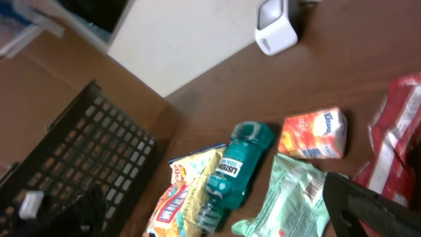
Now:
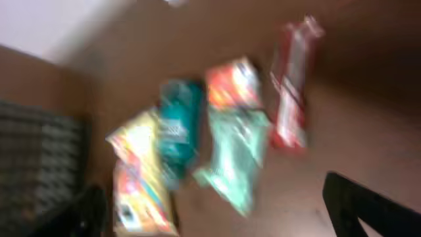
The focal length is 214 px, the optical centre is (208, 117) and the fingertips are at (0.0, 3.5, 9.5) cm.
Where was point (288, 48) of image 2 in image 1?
[403, 101]
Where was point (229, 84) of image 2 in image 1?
[306, 129]
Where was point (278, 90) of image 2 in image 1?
[376, 149]
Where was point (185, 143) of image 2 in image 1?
[238, 187]
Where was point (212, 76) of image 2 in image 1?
[290, 120]
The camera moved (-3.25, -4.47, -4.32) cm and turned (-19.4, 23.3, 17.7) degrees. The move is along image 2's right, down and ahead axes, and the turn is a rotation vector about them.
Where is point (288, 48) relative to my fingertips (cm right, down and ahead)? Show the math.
In image 1: (403, 101)
Lens distortion: small
With the camera's turn undone = (403, 101) rotated by (19.4, -23.3, -17.7) degrees = (273, -5)
Shift in y = -5 - 48 = -53 px
Pixels from centre = -5 - 117 = -122 px
Depth = (focal length * move down - pixels from centre * move ahead) / shift = (214 * (-4.47) - (-122) * (-4.32)) / (-53) = (-956.58 - 527.04) / (-53) = -1483.62 / (-53) = 28.0 cm
Right of the camera = (x - centre x) * depth / focal length = (288 - 208) * 28.0 / 214 = 10.5 cm
Down from the camera = (y - centre y) * depth / focal length = (48 - 117) * 28.0 / 214 = -9.0 cm
Offset = (right, down, depth) - fingertips = (10.5, -9.0, 28.0) - (0.0, 3.5, 9.5) = (10.5, -12.5, 18.5) cm
Between the fingers? no
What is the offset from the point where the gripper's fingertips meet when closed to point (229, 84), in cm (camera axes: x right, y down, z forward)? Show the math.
In image 1: (306, 129)
Lens distortion: small
With the camera's turn undone = (306, 129) rotated by (19.4, -23.3, -17.7) degrees = (204, 41)
Shift in y = 41 - 84 = -43 px
Pixels from centre = 41 - 117 = -76 px
Depth = (focal length * move down - pixels from centre * move ahead) / shift = (214 * (-4.47) - (-76) * (-4.32)) / (-43) = (-956.58 - 328.32) / (-43) = -1284.9 / (-43) = 29.9 cm
Right of the camera = (x - centre x) * depth / focal length = (229 - 208) * 29.9 / 214 = 2.9 cm
Down from the camera = (y - centre y) * depth / focal length = (84 - 117) * 29.9 / 214 = -4.6 cm
Offset = (right, down, depth) - fingertips = (2.9, -4.6, 29.9) - (0.0, 3.5, 9.5) = (2.9, -8.1, 20.4) cm
Between the fingers? no
